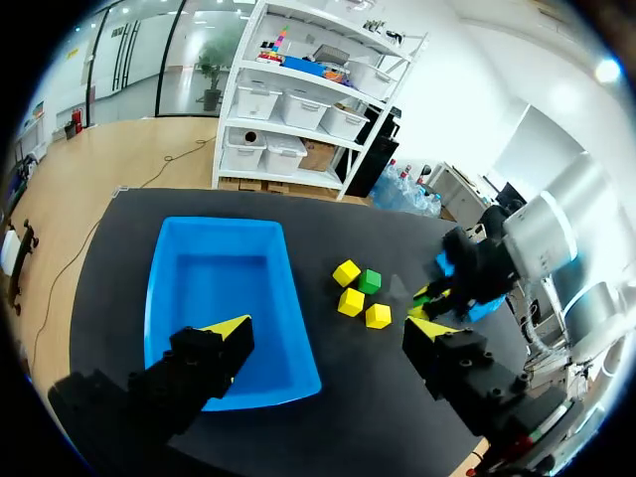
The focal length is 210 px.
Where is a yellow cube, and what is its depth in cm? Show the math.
Location: (352, 300)
Opposite edges: (346, 314), (356, 290)
Apparent size = √((356 − 346)² + (314 − 290)²) = 26 px
True size ≈ 4.1 cm
Distance from the camera = focal length × true size ÷ apparent size = 210 × 4.1 ÷ 26 = 33.1 cm
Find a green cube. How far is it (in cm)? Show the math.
Location: (370, 283)
Opposite edges: (370, 269), (370, 294)
Apparent size = 294 − 269 = 25 px
True size ≈ 4.4 cm
Distance from the camera = focal length × true size ÷ apparent size = 210 × 4.4 ÷ 25 = 37.0 cm
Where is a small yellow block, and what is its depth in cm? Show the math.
Location: (345, 273)
Opposite edges: (337, 281), (354, 264)
Apparent size = √((354 − 337)² + (281 − 264)²) = 24 px
True size ≈ 4.0 cm
Distance from the camera = focal length × true size ÷ apparent size = 210 × 4.0 ÷ 24 = 35.0 cm
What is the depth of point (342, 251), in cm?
41.1
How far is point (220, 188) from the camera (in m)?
1.391
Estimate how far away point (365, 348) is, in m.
0.289
